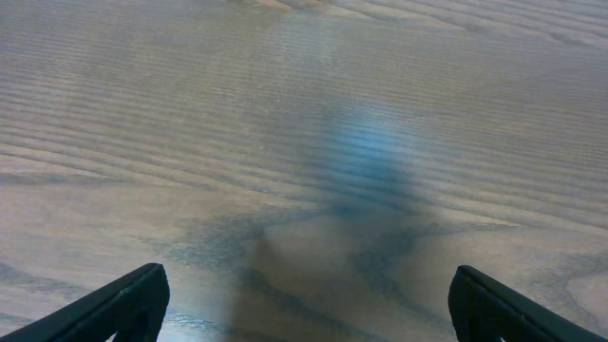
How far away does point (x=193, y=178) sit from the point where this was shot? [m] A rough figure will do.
0.20
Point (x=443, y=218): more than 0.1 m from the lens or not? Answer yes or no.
Yes.
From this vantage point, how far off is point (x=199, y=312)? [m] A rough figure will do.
0.17
